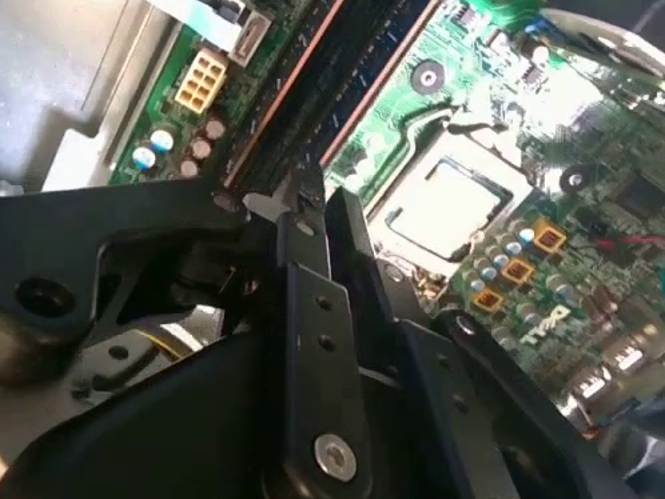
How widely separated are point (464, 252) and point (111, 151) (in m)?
0.148

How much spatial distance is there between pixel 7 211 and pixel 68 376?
0.027 m

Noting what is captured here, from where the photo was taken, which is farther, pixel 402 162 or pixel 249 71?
pixel 402 162

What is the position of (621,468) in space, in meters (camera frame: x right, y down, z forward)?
(0.110, 0.083, 0.211)

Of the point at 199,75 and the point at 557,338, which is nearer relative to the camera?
the point at 199,75

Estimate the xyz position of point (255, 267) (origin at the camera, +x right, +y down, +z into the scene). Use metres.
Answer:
(-0.016, 0.004, 0.110)

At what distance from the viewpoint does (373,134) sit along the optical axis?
19.5 cm

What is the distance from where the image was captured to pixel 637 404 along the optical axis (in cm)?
21.6

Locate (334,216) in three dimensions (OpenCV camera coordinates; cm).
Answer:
(0.0, -0.9, 14.4)

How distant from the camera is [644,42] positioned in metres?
0.118

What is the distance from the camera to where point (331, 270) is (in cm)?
12.7

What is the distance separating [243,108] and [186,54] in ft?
0.087

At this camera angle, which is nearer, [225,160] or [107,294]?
[107,294]

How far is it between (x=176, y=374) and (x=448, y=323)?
0.063 metres

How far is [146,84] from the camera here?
18.8cm

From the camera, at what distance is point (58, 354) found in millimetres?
64

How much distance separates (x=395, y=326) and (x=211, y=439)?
0.045 metres

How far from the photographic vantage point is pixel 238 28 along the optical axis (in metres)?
0.151

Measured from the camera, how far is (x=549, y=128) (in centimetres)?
20.0

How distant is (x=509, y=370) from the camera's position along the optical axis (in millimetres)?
109

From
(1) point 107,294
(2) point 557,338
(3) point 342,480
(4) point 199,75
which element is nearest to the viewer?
(3) point 342,480

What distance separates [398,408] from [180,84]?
0.435 feet

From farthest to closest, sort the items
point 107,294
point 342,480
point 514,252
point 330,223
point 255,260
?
point 514,252 → point 330,223 → point 255,260 → point 107,294 → point 342,480
